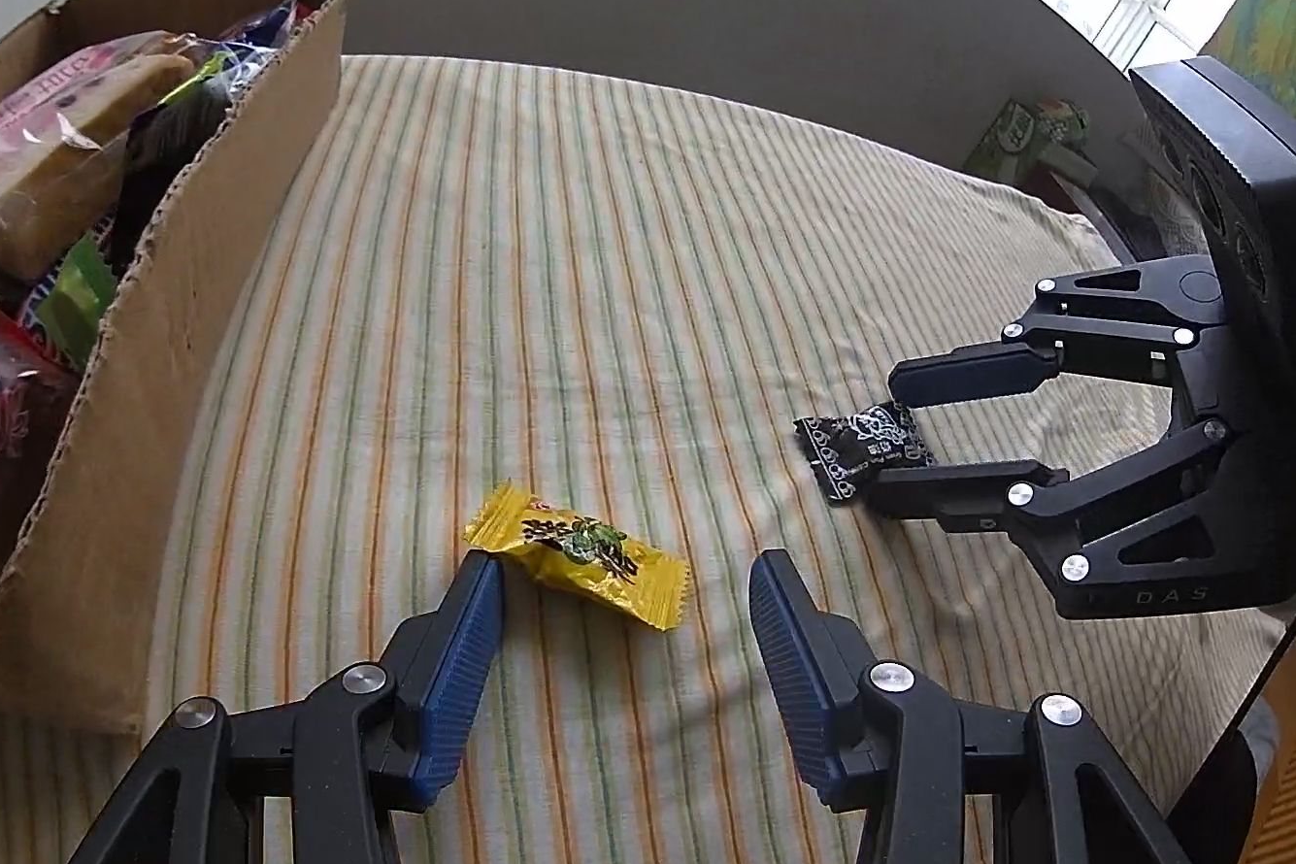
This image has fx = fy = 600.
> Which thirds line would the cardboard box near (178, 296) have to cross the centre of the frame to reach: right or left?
right
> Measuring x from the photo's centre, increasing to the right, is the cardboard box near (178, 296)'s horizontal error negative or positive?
negative
